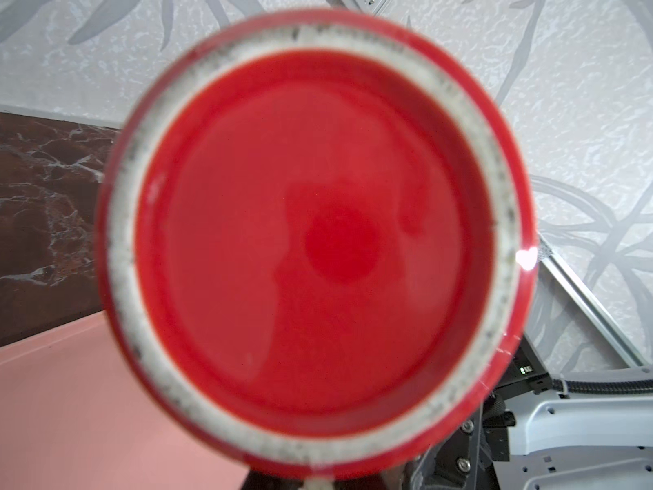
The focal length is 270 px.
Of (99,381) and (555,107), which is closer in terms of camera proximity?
(99,381)

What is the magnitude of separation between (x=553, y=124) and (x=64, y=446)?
81.8 cm

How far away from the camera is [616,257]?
20.70 inches

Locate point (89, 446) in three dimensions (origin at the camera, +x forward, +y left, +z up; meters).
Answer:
(0.234, 0.203, -0.161)

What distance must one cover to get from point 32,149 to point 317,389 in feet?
1.561

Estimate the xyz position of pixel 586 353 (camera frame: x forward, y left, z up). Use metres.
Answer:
(0.576, -0.543, -0.210)

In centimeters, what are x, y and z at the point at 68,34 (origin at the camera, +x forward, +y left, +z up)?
(35.4, 33.6, 25.6)

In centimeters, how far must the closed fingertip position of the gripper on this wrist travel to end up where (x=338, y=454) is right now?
3.7

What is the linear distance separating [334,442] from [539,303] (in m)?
0.713

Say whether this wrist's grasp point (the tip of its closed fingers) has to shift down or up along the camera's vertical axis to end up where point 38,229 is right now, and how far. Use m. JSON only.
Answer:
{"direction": "up", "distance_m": 0.066}

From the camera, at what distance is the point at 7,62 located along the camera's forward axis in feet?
1.100

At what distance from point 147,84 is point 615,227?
34.67 inches

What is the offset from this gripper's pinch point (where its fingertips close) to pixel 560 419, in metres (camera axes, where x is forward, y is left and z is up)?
(0.169, -0.224, -0.105)

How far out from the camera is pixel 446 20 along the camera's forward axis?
1.918 ft

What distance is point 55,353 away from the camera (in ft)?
0.821

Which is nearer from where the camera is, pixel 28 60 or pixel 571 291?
pixel 28 60

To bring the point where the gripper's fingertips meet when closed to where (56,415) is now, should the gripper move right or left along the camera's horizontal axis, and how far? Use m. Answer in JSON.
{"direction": "left", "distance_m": 0.226}

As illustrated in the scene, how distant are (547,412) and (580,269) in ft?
1.401

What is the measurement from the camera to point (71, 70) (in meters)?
0.382

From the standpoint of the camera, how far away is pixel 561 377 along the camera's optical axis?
28.0cm

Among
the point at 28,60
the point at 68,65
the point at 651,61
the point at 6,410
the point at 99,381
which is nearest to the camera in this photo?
the point at 6,410

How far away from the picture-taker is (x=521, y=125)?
558mm

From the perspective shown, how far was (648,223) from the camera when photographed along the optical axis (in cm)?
49.9

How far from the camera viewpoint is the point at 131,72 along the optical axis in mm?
435

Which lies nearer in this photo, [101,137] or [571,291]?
[101,137]

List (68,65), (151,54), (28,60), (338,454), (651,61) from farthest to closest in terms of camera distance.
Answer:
(651,61) → (151,54) → (68,65) → (28,60) → (338,454)

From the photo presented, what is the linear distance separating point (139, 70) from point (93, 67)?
6.2cm
